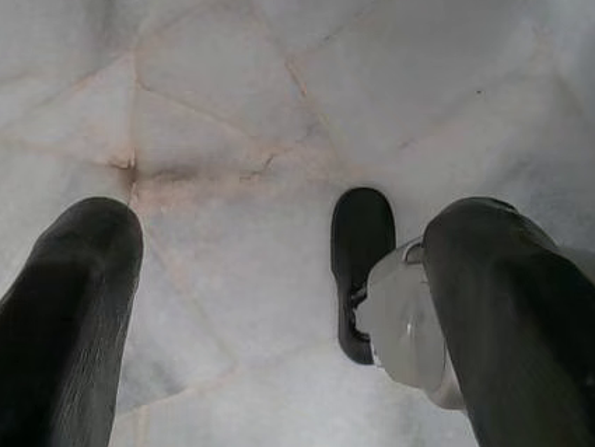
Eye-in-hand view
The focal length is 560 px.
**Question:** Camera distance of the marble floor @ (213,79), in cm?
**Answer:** 61.8

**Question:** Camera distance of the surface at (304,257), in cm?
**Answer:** 63.9

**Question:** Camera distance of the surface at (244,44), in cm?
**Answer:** 61.5

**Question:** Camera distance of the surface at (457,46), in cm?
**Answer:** 62.6

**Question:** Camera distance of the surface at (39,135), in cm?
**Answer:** 61.7

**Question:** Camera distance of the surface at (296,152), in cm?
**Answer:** 62.8

